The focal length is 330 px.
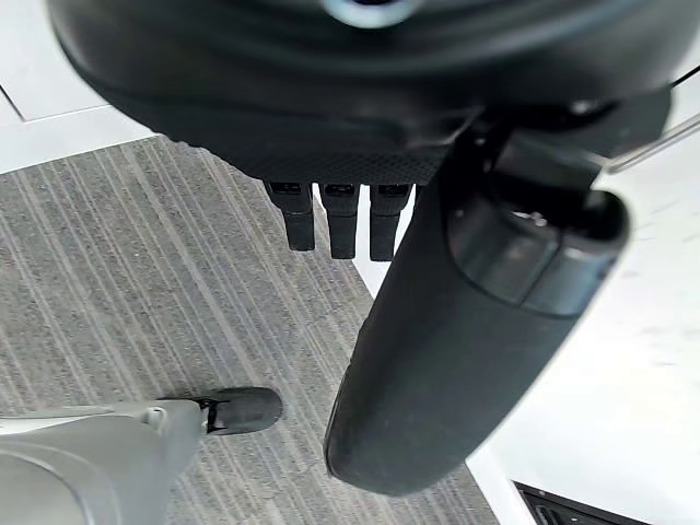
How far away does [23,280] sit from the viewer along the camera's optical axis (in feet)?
1.578

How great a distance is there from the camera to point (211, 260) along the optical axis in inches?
23.05

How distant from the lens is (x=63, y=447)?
0.664 feet

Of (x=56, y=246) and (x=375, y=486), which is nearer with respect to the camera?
(x=375, y=486)

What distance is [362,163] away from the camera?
0.071m

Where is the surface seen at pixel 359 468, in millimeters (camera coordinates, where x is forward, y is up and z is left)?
(75, -44, 2)

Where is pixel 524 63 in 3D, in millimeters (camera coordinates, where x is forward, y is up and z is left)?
(40, 26, -20)

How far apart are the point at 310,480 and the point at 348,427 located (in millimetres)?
584

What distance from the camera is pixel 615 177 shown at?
0.865ft

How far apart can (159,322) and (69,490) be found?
39.9 centimetres

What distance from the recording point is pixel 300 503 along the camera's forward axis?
1.781ft

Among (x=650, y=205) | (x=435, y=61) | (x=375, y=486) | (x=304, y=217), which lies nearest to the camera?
(x=435, y=61)

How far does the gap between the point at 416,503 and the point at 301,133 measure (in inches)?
28.08

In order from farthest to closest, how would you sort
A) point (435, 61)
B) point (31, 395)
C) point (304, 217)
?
point (31, 395) → point (304, 217) → point (435, 61)

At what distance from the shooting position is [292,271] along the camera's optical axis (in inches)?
24.99

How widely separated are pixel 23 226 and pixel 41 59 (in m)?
0.253

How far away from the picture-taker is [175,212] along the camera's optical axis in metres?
0.582

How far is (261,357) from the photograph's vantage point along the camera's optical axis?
0.577 meters

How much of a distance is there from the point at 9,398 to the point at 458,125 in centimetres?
68.2

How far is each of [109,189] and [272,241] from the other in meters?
0.278

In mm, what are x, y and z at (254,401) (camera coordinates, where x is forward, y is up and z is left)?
(530, -202, 182)

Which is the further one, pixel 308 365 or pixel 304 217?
pixel 308 365

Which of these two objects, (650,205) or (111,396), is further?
(111,396)
